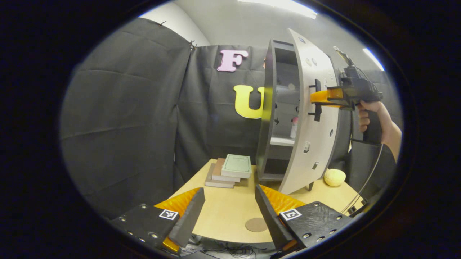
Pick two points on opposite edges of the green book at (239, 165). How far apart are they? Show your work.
Actual size ≈ 16.9 cm
Edges: (223, 164), (251, 167)
Size in the image = sqrt((251 - 223)^2 + (167 - 164)^2) = 28 px
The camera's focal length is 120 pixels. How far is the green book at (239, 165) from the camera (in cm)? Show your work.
Distance from the camera = focal length * actual size / size in the image = 120 * 16.9 / 28 = 72.4 cm
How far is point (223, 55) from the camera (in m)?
0.929
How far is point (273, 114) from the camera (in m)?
0.470
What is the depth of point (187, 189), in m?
0.534
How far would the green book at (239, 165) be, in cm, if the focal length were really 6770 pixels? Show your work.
Distance from the camera = focal length * actual size / size in the image = 6770 * 16.9 / 28 = 4086.2 cm
